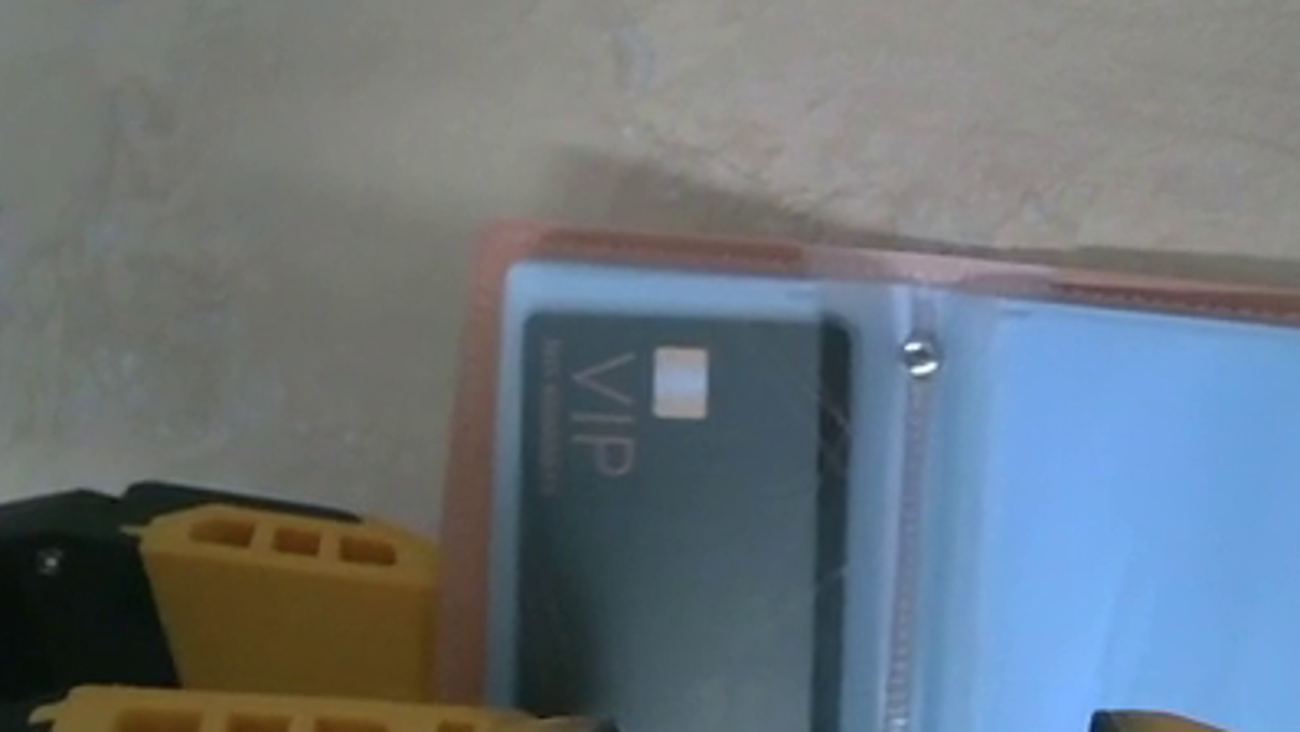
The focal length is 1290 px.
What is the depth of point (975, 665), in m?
0.201
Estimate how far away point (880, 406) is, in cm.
20.5
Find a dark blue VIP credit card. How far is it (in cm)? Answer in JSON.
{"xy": [681, 439], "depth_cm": 20.5}
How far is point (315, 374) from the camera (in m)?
0.281
